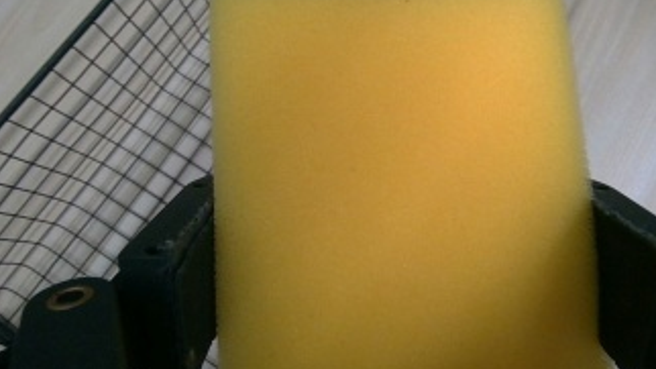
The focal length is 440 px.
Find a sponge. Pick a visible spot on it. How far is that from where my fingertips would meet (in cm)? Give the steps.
Where the fingertips would meet: at (392, 198), depth ≈ 11.4 cm
Sponge: at (396, 190), depth ≈ 7.8 cm
Forward = object depth − fingertip depth = 7.8 − 11.4 = -3.6 cm
Right of the fingertips ≈ -0.2 cm
Down from the fingertips ≈ -0.4 cm
Straight-line distance = √(forward² + right² + down²) = √((-3.6)² + (-0.2)² + (-0.4)²) = 3.6 cm
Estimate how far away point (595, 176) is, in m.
0.241
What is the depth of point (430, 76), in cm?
8.0
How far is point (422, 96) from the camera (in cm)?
8.0
